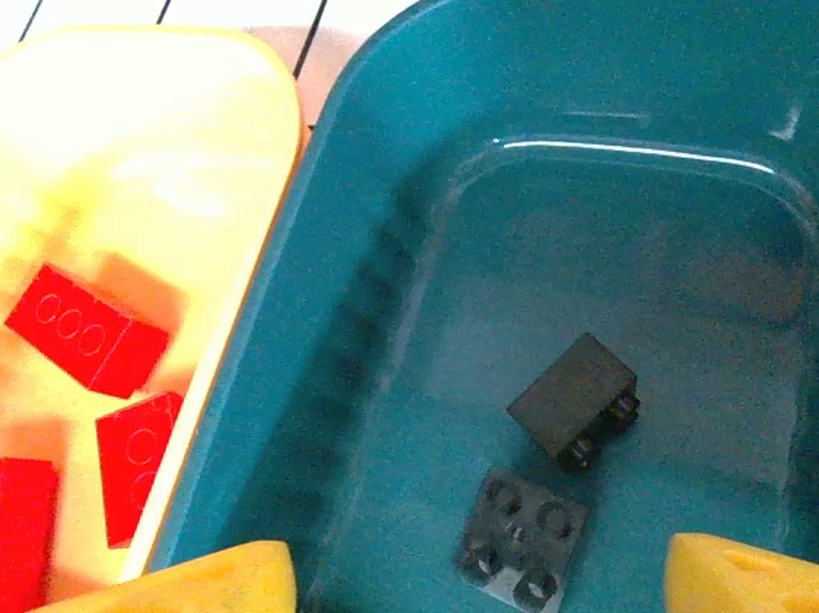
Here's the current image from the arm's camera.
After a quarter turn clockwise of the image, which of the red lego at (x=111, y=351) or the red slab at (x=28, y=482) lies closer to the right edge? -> The red lego
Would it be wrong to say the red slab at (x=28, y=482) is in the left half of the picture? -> No
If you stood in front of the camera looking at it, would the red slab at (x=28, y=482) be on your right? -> Yes
